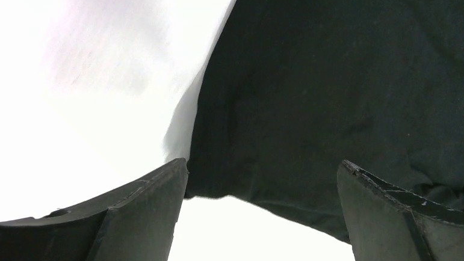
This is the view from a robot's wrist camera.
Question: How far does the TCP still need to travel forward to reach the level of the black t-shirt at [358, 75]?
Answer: Approx. 13.1 cm.

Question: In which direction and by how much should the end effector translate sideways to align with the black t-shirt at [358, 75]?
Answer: Right by 10.0 cm.

